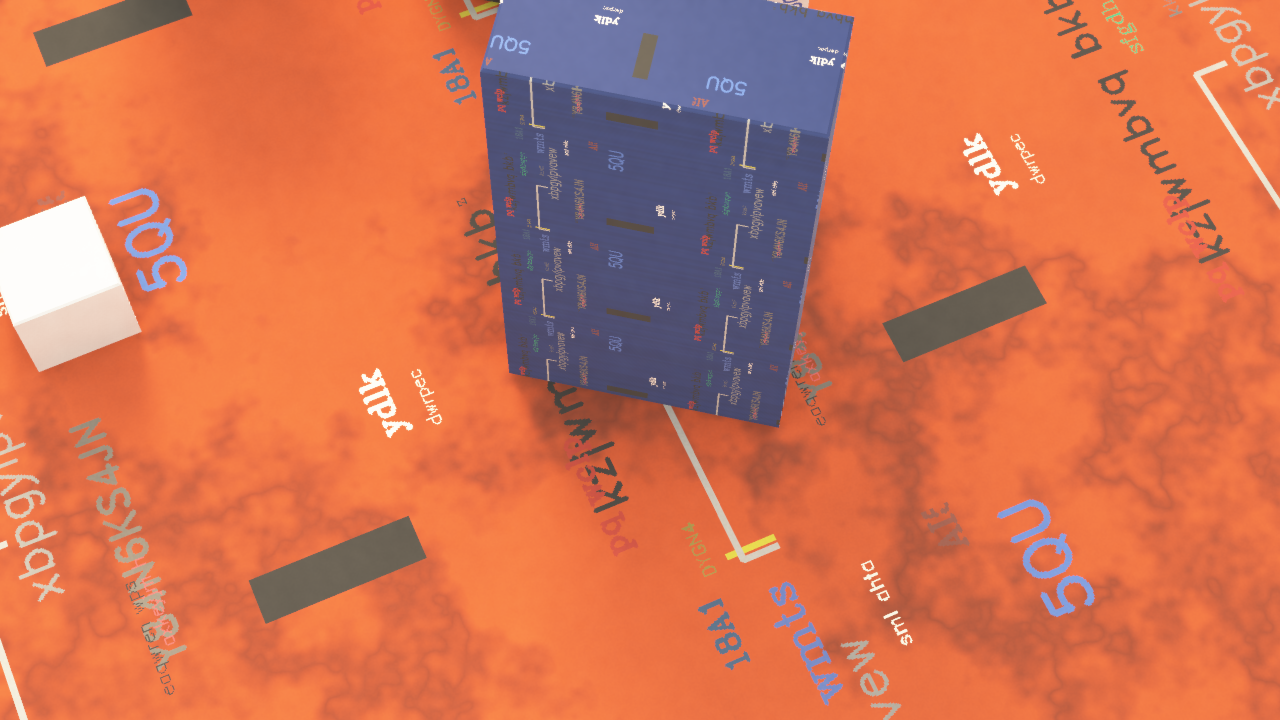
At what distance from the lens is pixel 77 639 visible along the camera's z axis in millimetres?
693

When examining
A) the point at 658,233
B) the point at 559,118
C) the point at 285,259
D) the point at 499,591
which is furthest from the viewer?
the point at 285,259

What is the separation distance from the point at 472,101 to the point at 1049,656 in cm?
27.5

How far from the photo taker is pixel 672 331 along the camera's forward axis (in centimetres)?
67.9

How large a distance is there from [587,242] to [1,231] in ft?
0.673

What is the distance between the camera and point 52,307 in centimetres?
70.3

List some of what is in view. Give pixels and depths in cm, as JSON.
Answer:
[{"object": "box", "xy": [660, 191], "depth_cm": 60.3}]

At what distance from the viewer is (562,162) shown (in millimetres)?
600

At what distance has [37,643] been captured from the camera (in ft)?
2.273

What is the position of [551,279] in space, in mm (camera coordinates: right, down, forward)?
(-27, -24, 665)

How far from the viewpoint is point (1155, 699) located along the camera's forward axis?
69.0 centimetres

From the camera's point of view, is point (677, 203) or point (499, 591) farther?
point (499, 591)

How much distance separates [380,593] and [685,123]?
21.1cm

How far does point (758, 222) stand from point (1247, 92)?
0.857ft

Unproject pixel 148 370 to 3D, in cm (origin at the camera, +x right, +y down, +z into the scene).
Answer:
(-16.2, 0.3, 73.3)

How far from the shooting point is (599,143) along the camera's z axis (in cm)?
58.7

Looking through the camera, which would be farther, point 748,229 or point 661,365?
point 661,365

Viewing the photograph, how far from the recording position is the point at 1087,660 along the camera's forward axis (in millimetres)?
695
